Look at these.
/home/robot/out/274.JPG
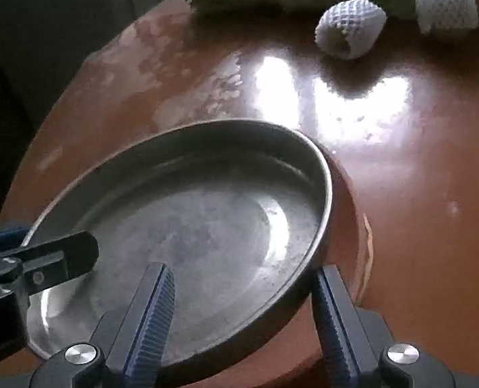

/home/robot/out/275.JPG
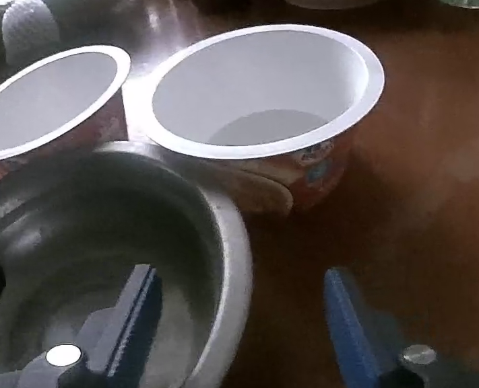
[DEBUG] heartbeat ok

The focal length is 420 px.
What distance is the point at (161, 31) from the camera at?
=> 14.4 inches.
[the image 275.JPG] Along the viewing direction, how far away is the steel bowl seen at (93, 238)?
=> 7.0 inches.
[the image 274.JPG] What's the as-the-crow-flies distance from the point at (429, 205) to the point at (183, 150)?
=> 5.8 inches.
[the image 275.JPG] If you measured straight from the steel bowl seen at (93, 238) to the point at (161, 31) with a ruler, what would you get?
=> 10.1 inches.
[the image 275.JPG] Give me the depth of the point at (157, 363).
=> 5.7 inches.
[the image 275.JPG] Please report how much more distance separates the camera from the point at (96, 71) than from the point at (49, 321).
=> 2.9 inches.
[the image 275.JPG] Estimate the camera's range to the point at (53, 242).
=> 6.9 inches.
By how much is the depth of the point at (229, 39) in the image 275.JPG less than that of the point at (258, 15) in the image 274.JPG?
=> 10.4 inches.
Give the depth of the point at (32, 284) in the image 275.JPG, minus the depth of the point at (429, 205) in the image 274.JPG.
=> -2.6 inches.
